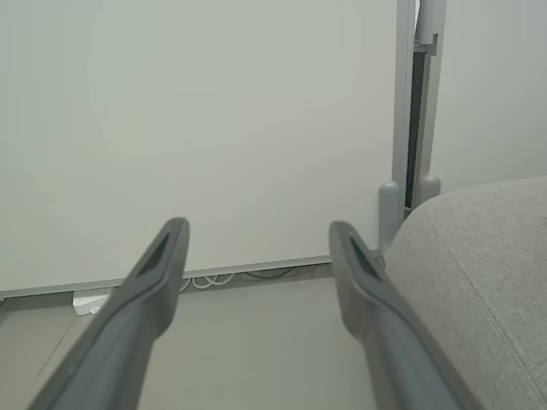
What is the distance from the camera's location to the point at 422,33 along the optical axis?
0.598 meters

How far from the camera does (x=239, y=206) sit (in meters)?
0.729

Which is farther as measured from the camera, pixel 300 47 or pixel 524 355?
pixel 300 47

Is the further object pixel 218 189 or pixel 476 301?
pixel 218 189

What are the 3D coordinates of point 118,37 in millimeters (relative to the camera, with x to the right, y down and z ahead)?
(-253, -275, 574)

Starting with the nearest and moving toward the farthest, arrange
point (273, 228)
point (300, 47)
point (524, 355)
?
point (524, 355)
point (300, 47)
point (273, 228)

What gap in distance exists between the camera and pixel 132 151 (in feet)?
2.181

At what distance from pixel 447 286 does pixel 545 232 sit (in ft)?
0.329

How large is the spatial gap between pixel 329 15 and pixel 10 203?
0.711m

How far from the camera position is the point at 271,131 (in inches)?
25.91

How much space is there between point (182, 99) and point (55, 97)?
0.225 m

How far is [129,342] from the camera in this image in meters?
0.069

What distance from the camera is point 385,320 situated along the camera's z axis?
7.4 centimetres

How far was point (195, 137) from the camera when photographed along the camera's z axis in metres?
0.657

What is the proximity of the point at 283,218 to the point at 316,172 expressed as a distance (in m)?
0.121

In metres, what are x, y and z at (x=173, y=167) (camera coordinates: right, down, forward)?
(-0.194, -0.072, 0.683)

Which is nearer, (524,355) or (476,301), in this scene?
(524,355)

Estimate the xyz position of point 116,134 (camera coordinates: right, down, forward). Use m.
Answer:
(-0.292, -0.130, 0.649)

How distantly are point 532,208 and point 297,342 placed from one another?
0.475 meters

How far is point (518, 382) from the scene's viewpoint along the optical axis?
0.235 metres

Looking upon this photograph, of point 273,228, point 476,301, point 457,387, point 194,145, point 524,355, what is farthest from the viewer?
point 273,228

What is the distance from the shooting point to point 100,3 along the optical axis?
0.551 m

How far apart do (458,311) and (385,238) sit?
474 mm
